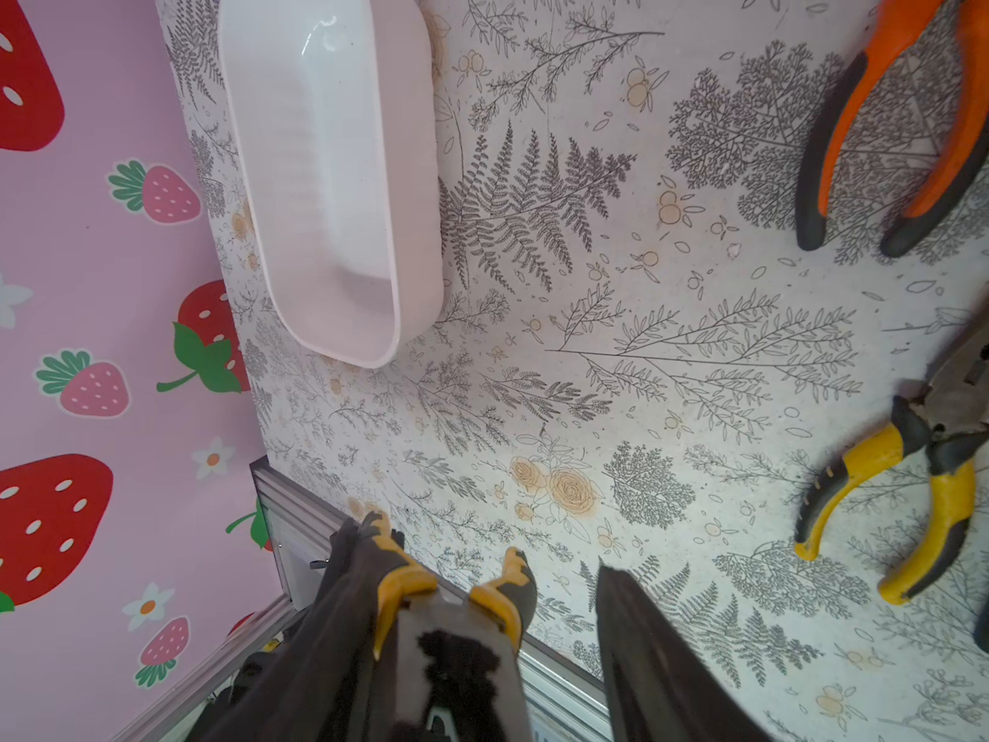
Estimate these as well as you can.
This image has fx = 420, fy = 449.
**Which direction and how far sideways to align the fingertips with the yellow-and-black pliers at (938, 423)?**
right 20.1 centimeters

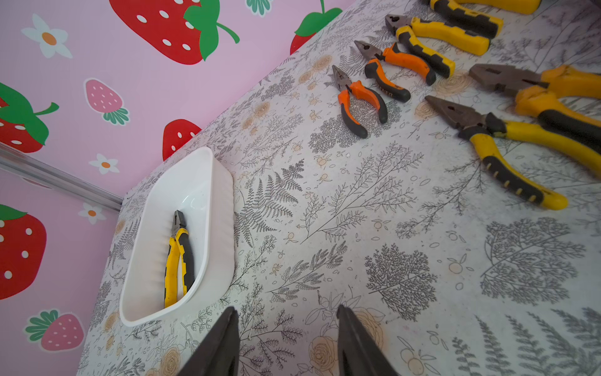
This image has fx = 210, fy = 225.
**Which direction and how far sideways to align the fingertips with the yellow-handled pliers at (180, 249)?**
left 18.1 centimeters

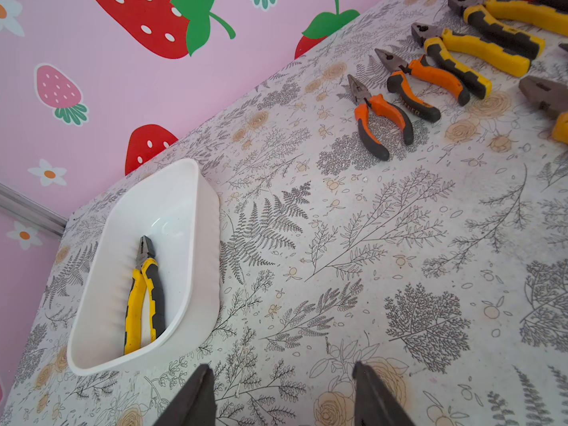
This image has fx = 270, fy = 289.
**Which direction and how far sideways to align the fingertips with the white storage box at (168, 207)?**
left 18.9 centimeters

